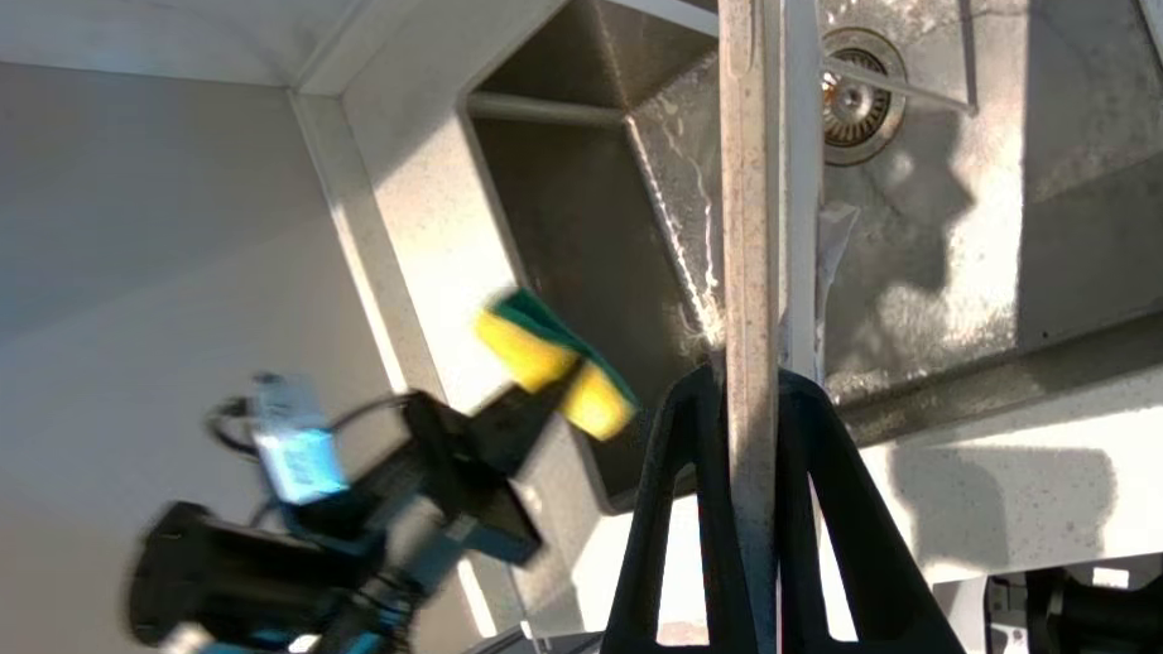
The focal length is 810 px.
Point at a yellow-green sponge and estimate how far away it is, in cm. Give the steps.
Pixel: (530, 340)
Edge pixels: (532, 392), (580, 339)
Size in pixels = √((580 − 532)² + (392 − 339)²) = 72 px
Actual size ≈ 3.9 cm
Distance = focal length × actual size ÷ size in pixels = 810 × 3.9 ÷ 72 = 43.9 cm
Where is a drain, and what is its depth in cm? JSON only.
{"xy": [861, 110], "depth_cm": 69.5}
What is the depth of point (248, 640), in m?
0.38
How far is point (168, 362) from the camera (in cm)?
70.5
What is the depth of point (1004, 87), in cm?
62.3
